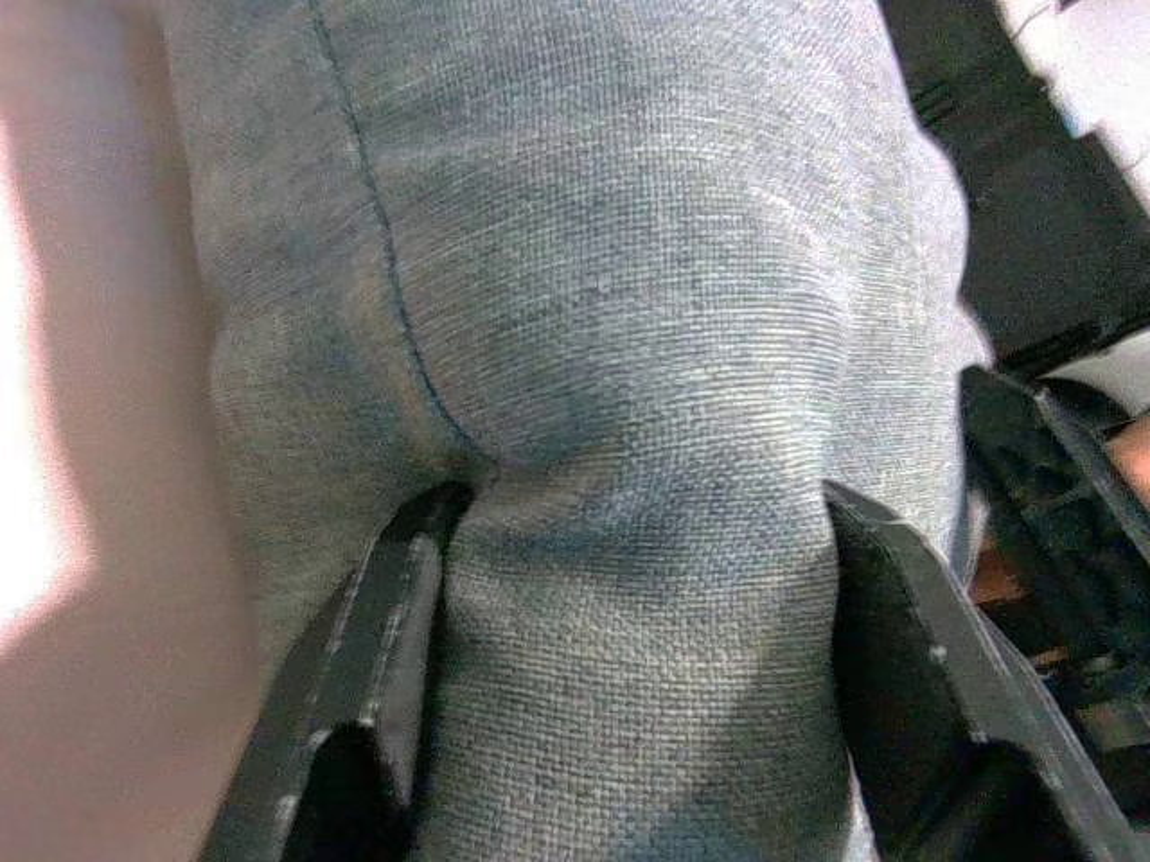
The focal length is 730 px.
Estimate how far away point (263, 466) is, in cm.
11.0
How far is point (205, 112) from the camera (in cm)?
12.0
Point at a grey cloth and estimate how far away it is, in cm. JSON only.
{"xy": [608, 264], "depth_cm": 8.1}
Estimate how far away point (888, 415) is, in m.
0.119
